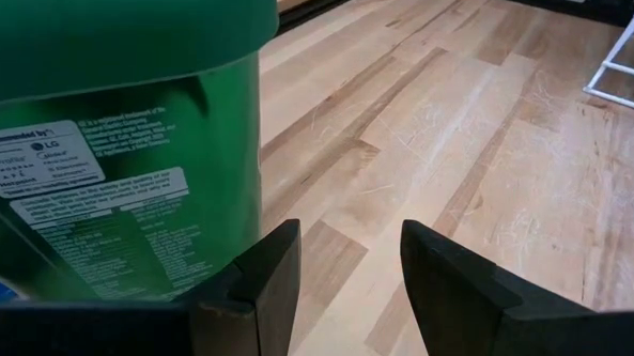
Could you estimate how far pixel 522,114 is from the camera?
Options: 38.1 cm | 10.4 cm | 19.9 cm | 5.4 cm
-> 38.1 cm
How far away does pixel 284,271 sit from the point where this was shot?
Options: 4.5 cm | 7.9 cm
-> 7.9 cm
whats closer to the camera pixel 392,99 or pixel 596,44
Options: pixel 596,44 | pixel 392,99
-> pixel 392,99
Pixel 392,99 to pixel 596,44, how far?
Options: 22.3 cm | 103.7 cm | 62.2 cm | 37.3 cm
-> 37.3 cm
